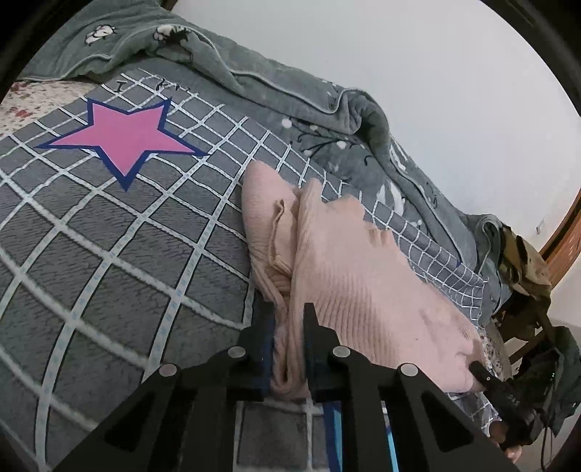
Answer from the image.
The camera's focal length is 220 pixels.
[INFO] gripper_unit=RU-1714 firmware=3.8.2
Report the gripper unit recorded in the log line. The gripper unit is RU-1714.
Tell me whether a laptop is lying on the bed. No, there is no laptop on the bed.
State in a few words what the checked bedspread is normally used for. covering a bed
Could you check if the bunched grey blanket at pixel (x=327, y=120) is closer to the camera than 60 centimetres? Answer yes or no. Yes
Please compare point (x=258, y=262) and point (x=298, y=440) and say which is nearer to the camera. Looks like point (x=298, y=440).
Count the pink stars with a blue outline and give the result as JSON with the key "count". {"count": 1}
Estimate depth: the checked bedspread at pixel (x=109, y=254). Roughly 8.9 centimetres.
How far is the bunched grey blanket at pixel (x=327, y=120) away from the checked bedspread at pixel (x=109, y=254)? About 40.6 centimetres apart.
